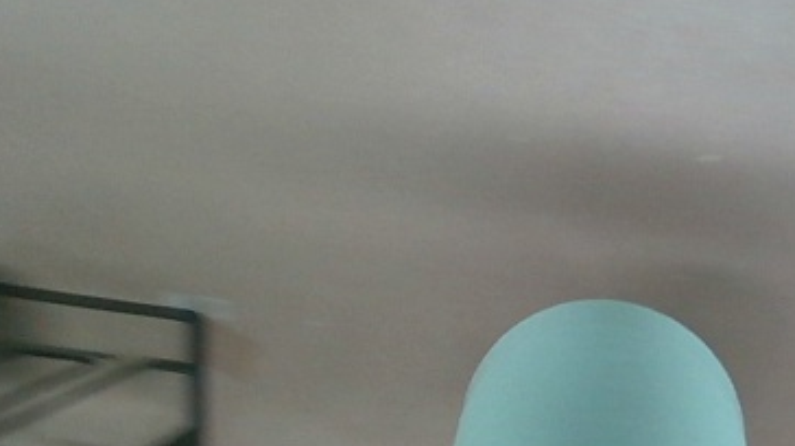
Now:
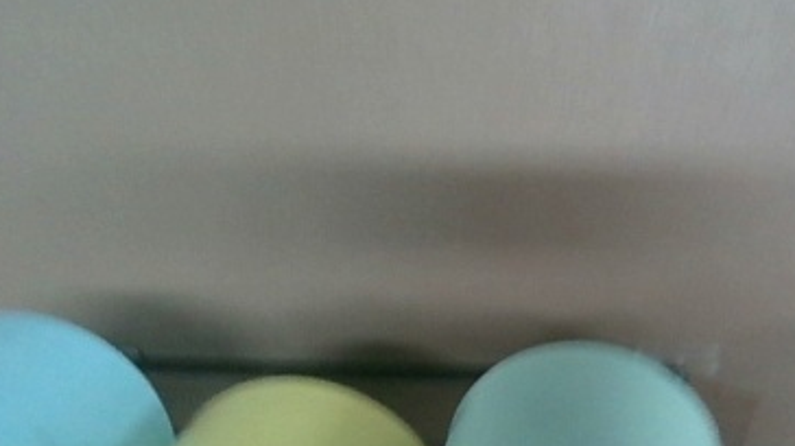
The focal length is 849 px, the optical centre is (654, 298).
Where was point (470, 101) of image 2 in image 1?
[45, 100]
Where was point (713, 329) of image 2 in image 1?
[222, 288]
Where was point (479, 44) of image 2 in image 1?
[51, 60]
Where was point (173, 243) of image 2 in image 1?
out of view
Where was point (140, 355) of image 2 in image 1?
out of view
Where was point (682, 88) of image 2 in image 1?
[197, 110]
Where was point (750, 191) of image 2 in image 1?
[246, 190]
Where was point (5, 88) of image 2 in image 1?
out of view
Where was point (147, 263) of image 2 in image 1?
out of view
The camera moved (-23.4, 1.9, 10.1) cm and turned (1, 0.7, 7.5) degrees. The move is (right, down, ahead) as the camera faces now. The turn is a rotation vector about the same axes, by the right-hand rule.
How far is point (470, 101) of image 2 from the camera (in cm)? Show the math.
Match in image 1: (45, 100)
Lens distortion: small
Without the rotation = (45, 100) rotated by (-1, -0.7, -7.5) degrees = (11, 196)
Parallax in x = 11 - 470 = -459 px
Pixels from centre = 11 - 654 = -643 px
Depth = (focal length × move right - pixels from centre × move ahead) / parallax = (849 × (-23.4) - (-643) × 10.1) / (-459) = (-19866.6 - (-6494.3)) / (-459) = -13372.3 / (-459) = 29.1 cm
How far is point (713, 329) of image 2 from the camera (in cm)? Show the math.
Match in image 1: (222, 288)
Lens distortion: small
Without the rotation = (222, 288) rotated by (-1, -0.7, -7.5) degrees = (212, 360)
Parallax in x = 212 - 713 = -501 px
Pixels from centre = 212 - 654 = -442 px
Depth = (focal length × move right - pixels from centre × move ahead) / parallax = (849 × (-23.4) - (-442) × 10.1) / (-501) = (-19866.6 - (-4464.2)) / (-501) = -15402.4 / (-501) = 30.7 cm
